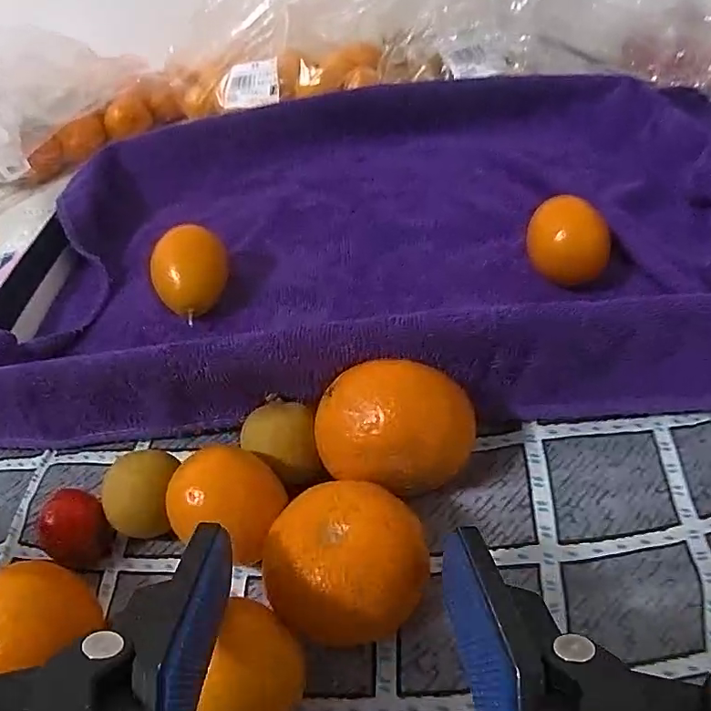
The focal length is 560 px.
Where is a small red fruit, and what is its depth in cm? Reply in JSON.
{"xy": [74, 530], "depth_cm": 14.9}
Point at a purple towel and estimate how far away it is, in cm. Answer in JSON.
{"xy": [367, 218], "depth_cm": 24.5}
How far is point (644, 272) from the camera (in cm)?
18.7
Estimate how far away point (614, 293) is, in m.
0.185
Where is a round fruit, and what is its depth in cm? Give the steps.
Location: (347, 563)
Endpoints: (345, 481), (345, 645)
Size in pixels = 645 - 481 = 164 px
Real size ≈ 3.8 cm
Depth = focal length · real size / size in pixels = 560 · 3.8 / 164 = 13.0 cm
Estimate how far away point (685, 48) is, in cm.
24.6
